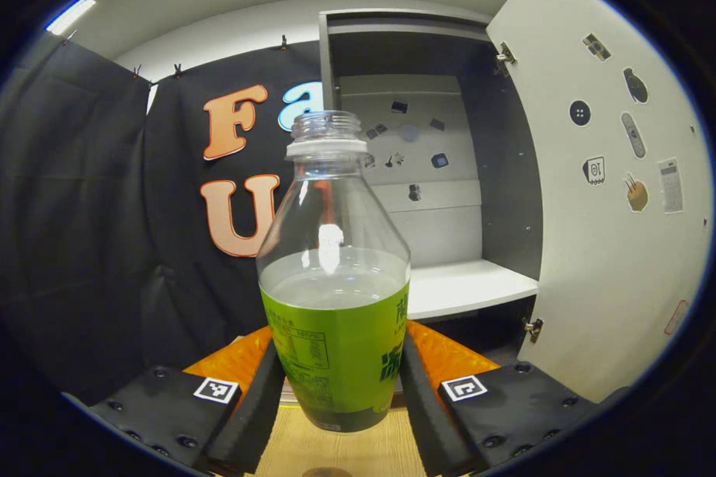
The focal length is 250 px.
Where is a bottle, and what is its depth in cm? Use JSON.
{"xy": [333, 292], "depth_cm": 7.7}
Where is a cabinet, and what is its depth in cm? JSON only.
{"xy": [436, 175], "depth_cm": 61.7}
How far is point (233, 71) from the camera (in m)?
0.85
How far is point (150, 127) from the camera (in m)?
0.79
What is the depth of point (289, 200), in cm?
9.7
